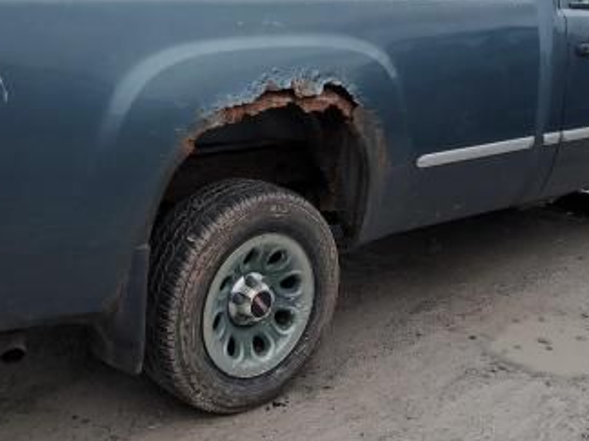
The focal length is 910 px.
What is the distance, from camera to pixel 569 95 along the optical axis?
4129mm

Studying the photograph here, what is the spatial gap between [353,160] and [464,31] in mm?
686

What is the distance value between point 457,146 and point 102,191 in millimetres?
1625

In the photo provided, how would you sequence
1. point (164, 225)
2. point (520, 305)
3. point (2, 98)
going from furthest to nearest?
point (520, 305) > point (164, 225) > point (2, 98)

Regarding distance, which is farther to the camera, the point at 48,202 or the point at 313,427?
the point at 313,427

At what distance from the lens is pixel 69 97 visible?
7.88 ft

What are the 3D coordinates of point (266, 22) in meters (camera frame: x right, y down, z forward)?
(-0.09, -0.64, 2.89)

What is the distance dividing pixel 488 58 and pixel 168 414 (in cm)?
185

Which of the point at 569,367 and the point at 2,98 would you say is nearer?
the point at 2,98

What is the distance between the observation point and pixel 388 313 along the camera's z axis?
4.22 meters

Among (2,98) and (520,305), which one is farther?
(520,305)

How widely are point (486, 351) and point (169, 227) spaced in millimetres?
1606

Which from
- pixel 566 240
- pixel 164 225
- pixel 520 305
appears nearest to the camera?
pixel 164 225

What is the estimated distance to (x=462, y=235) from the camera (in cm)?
533

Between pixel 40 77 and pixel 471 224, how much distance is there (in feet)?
11.9

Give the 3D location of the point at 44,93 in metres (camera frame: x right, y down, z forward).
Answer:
(-0.66, -0.33, 2.35)

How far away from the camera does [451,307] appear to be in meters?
4.31

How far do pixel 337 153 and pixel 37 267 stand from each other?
4.44ft

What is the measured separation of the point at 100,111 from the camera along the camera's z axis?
8.12ft

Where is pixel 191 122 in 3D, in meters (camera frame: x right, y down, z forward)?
(-0.31, -0.29, 2.70)

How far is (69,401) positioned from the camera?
10.8 feet

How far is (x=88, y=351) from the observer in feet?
12.1

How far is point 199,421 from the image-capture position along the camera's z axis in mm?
3196
